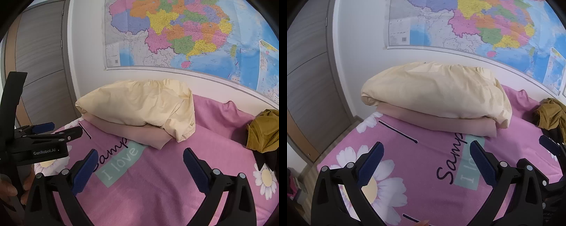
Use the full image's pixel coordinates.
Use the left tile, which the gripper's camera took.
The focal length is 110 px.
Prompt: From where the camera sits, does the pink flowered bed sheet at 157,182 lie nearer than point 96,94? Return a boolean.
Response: True

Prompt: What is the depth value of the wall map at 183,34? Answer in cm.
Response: About 26.8 cm.

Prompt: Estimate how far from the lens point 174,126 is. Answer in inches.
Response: About 8.6 in.

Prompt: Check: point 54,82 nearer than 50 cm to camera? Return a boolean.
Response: False

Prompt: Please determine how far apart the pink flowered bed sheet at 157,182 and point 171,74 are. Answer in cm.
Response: About 37.7 cm.

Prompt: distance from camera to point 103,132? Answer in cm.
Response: About 30.2 cm.

